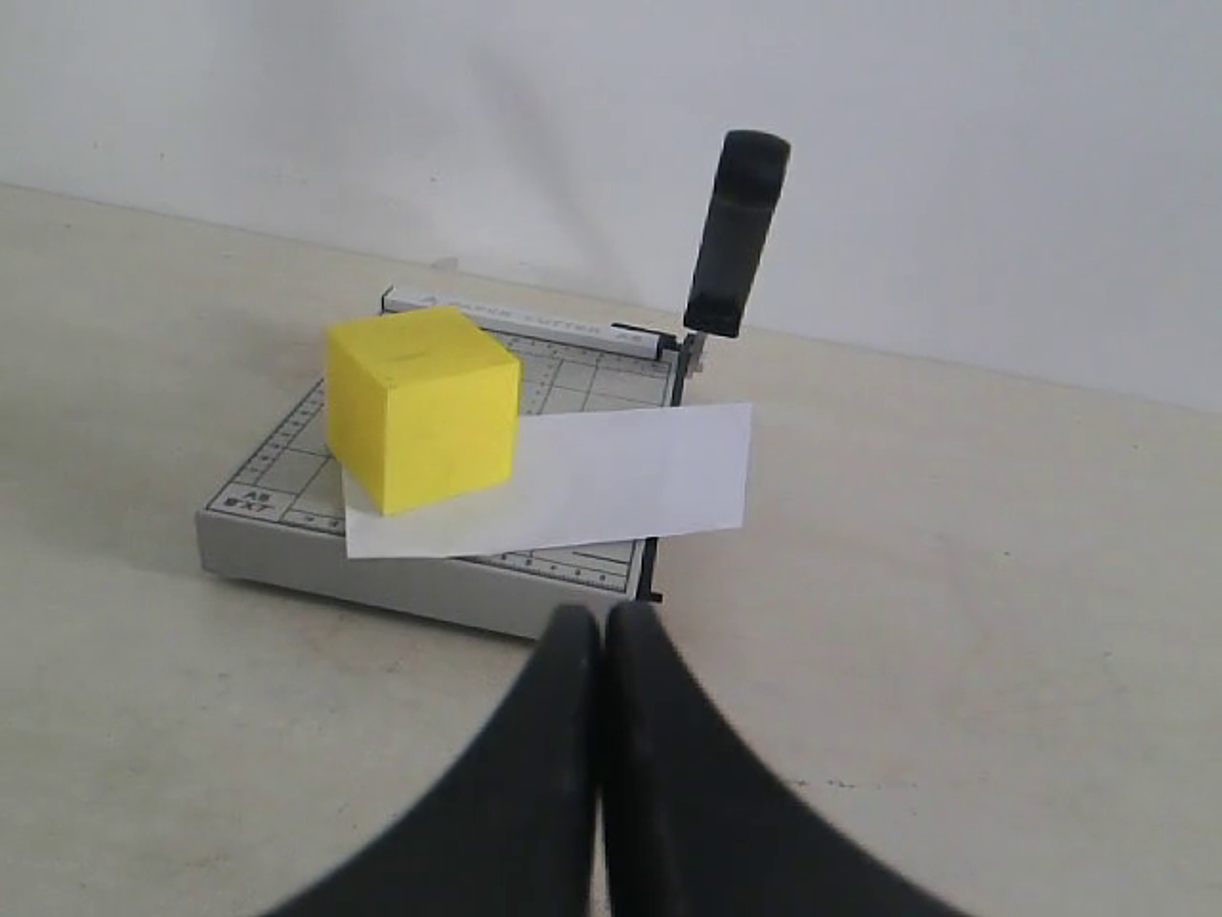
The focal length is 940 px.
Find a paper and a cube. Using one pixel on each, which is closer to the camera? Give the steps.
Paper: at (652, 472), depth ≈ 43.2 cm
Cube: at (422, 386), depth ≈ 36.2 cm
Comparison: 36.2 < 43.2
Closer to the camera: cube
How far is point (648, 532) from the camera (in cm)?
39.4
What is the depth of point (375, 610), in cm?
39.1
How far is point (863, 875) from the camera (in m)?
0.064
